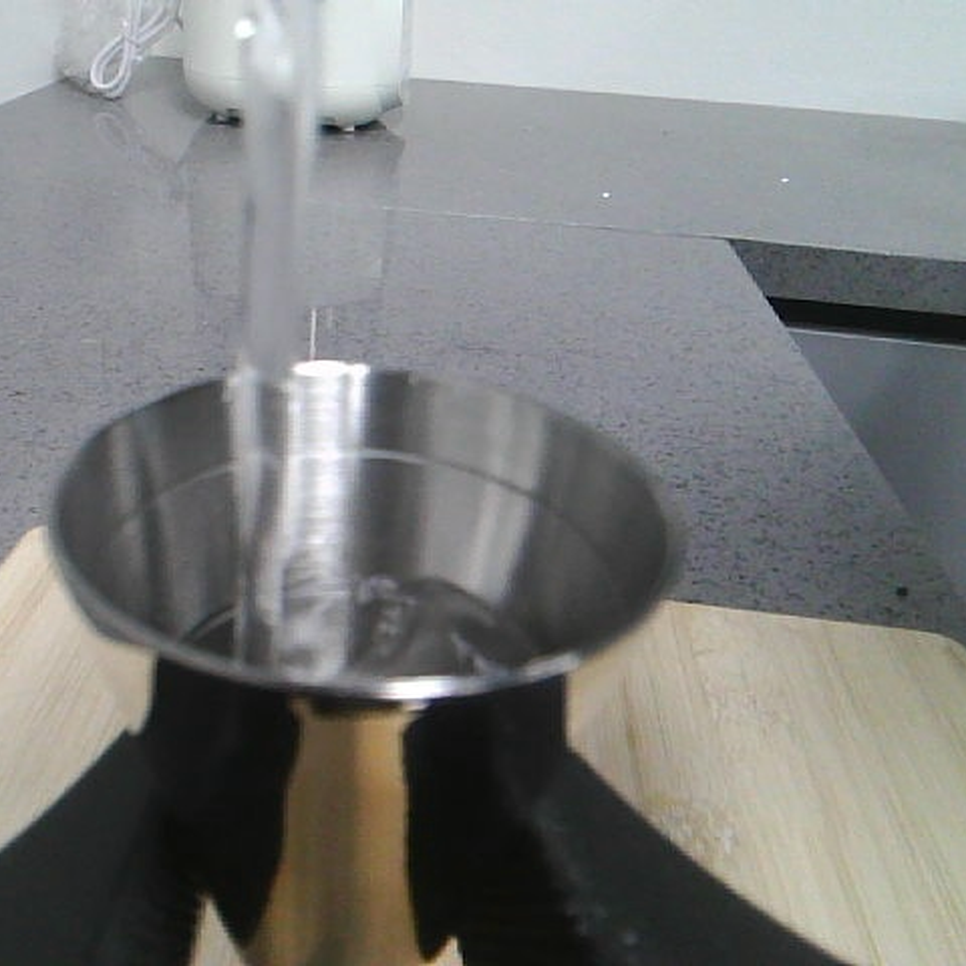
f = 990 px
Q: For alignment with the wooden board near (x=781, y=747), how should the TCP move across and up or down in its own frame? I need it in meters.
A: 0.11 metres to the right and 0.09 metres down
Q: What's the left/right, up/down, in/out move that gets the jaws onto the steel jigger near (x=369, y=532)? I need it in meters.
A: 0.00 metres to the right, 0.03 metres up and 0.01 metres back
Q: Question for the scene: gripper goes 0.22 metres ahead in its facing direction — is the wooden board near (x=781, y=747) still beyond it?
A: no
